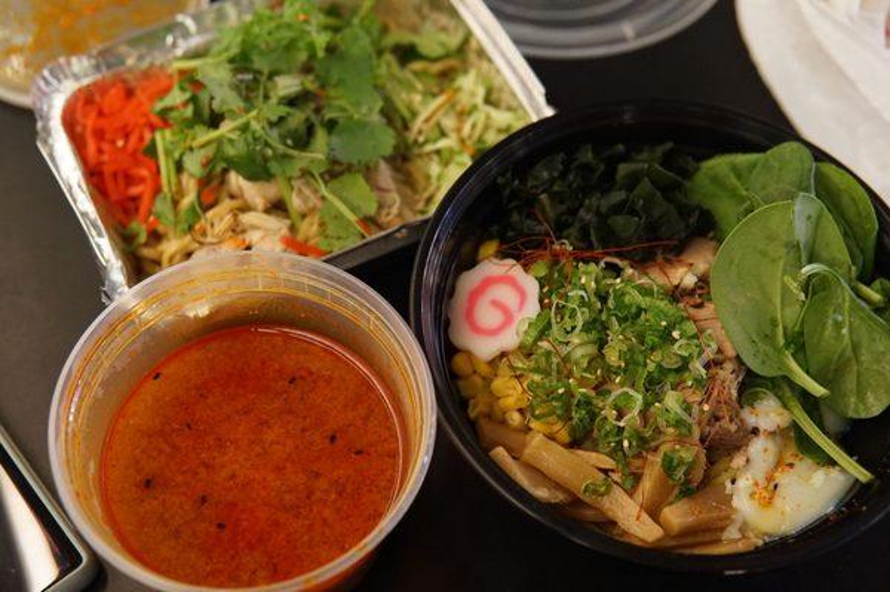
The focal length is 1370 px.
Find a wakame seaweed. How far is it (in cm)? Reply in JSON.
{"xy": [604, 198], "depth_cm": 51.9}
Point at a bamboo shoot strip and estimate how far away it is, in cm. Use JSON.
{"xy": [589, 485], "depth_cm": 47.0}
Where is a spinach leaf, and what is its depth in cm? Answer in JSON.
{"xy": [761, 293], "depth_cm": 48.4}
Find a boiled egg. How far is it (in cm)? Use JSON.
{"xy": [783, 485], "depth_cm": 47.7}
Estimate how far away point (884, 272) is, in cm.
49.9
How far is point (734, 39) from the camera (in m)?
0.634
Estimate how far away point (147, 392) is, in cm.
47.0
